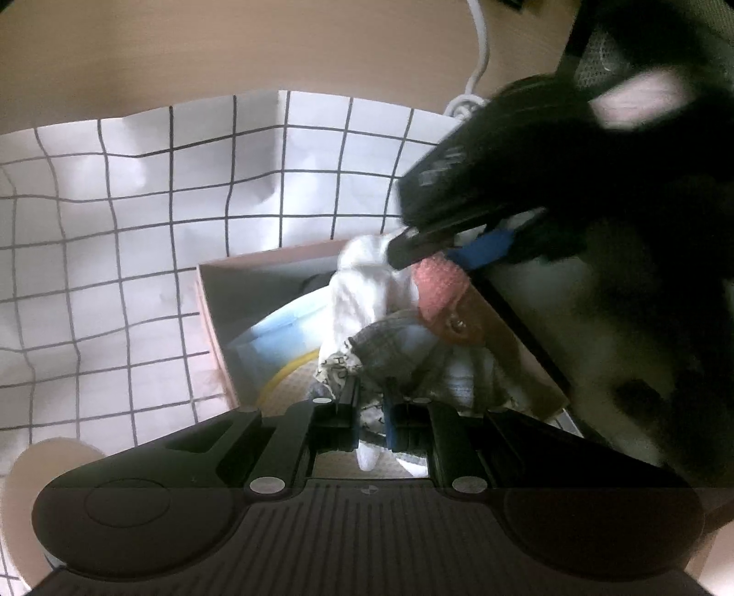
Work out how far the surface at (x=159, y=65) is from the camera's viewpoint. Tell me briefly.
The estimated depth of the surface at (x=159, y=65) from the camera is 15.6 cm.
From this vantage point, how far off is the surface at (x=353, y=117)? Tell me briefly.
From the viewpoint of this photo, the surface at (x=353, y=117) is 23.3 cm away.
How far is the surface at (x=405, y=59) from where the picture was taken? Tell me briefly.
The z-distance from the camera to the surface at (x=405, y=59) is 22.5 cm.
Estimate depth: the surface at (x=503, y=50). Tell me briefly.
The surface at (x=503, y=50) is at a depth of 23.9 cm.
